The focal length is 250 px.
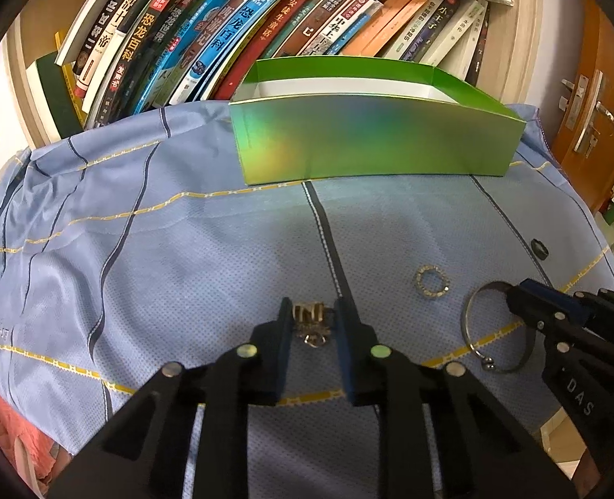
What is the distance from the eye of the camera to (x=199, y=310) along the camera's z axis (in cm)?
13.0

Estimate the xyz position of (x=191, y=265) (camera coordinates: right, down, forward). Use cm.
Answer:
(-7.5, 1.0, 15.0)

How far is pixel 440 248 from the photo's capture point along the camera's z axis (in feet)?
0.502

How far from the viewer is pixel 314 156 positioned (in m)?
0.179

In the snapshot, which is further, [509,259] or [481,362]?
[509,259]

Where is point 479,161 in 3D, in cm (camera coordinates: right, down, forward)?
(16.8, -8.5, 18.8)

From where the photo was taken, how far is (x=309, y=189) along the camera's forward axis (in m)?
0.190

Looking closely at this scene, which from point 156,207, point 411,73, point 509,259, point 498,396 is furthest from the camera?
point 411,73

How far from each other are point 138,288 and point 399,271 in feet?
0.557

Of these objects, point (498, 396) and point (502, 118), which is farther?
point (502, 118)

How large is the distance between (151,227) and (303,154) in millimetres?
137

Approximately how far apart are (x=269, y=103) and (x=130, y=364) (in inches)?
7.16

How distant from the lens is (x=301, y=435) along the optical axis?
91 millimetres

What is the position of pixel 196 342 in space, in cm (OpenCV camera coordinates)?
(-6.0, 5.1, 11.8)

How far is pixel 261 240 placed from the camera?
160 mm

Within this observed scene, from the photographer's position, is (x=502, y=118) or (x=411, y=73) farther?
(x=411, y=73)

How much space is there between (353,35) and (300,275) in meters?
0.339

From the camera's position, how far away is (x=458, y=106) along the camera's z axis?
0.470 feet

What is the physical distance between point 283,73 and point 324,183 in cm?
21.3

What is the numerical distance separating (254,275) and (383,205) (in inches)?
4.15

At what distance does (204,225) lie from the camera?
0.171m

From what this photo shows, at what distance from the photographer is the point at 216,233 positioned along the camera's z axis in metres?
0.165

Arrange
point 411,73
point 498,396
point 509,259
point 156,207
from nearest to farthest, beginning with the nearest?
point 498,396 < point 509,259 < point 156,207 < point 411,73
